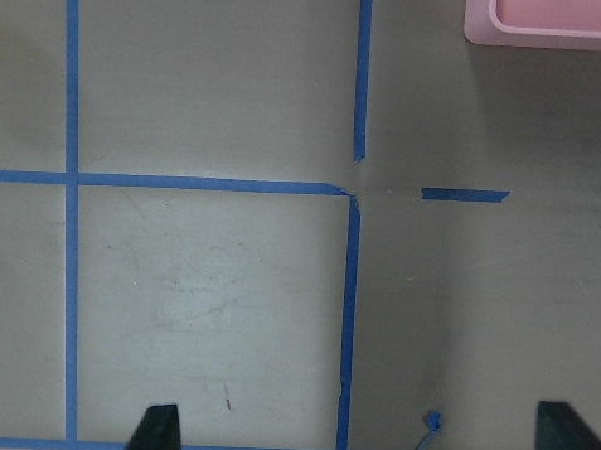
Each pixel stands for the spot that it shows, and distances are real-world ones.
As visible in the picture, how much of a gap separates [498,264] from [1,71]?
1.471ft

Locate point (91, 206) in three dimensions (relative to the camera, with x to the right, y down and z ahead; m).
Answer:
(-0.177, -0.016, 0.501)

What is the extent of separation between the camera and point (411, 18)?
0.471m

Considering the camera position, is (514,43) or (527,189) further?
(527,189)

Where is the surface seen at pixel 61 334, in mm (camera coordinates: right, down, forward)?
(-208, 95, 519)

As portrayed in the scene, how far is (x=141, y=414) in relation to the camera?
529mm

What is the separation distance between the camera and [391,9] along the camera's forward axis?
1.544 feet

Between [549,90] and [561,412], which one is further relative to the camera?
[549,90]

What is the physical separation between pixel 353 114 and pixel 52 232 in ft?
0.903

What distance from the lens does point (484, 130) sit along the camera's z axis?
1.590 feet

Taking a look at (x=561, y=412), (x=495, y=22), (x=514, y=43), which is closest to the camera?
(x=561, y=412)

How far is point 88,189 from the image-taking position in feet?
1.636

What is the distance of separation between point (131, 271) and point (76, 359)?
3.70 inches

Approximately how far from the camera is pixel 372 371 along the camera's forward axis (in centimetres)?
51.9

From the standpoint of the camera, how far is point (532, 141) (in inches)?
19.11

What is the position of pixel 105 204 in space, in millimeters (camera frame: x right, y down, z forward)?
(-166, -17, 501)

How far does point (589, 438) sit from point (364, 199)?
1.237 ft

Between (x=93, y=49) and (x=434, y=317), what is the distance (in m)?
0.366

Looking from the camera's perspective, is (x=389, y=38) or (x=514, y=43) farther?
(x=389, y=38)

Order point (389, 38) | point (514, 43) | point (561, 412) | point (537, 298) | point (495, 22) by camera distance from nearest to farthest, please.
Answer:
point (561, 412) < point (495, 22) < point (514, 43) < point (389, 38) < point (537, 298)

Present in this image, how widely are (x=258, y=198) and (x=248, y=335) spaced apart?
12.1 centimetres

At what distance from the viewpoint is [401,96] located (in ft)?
1.580

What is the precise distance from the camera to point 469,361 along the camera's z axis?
51.6 cm
